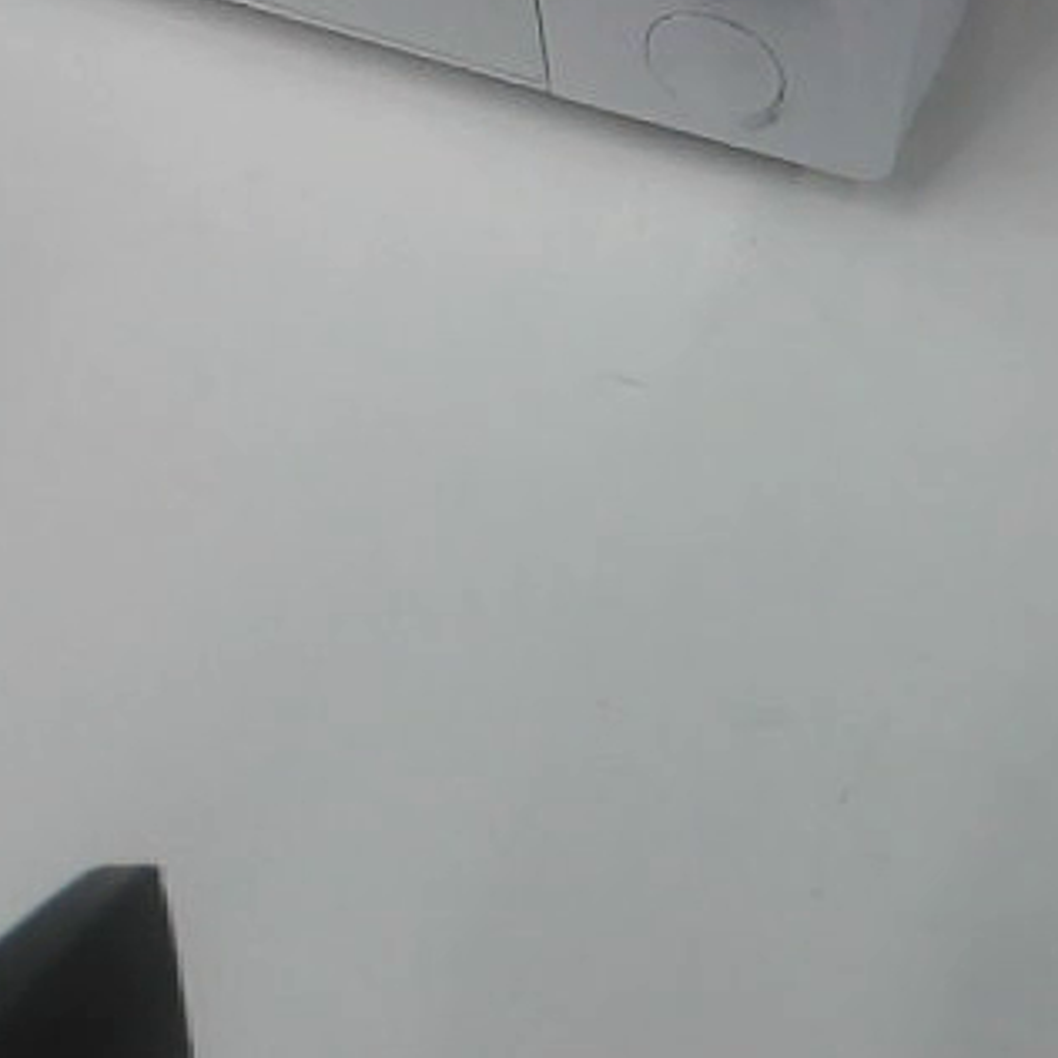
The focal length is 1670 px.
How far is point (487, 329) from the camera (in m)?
0.414
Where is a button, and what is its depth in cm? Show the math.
Pixel: (721, 71)
Edges: (647, 35), (782, 103)
Apparent span = √((782 - 647)² + (103 - 35)²) = 151 px
True span ≈ 3.5 cm
Depth = focal length · true span / apparent span = 1670 · 3.5 / 151 = 38.7 cm
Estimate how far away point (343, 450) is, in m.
0.399
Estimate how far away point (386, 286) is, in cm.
41.8
